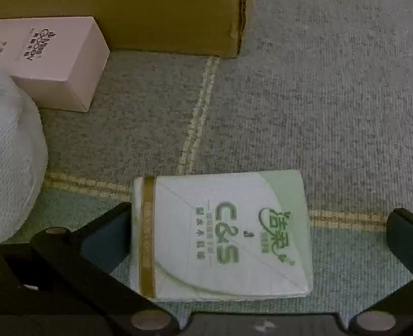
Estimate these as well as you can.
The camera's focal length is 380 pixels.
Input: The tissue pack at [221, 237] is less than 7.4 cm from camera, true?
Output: nope
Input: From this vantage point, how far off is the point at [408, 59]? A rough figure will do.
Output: approx. 17 cm
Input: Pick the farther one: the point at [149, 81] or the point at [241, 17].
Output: the point at [149, 81]
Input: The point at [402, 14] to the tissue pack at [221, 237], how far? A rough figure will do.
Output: approx. 16 cm
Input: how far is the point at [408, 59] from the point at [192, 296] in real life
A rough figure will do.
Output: approx. 15 cm
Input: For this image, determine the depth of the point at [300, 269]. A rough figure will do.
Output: approx. 12 cm
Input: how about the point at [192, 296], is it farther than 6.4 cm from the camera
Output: yep
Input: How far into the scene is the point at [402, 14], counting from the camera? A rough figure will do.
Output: approx. 18 cm
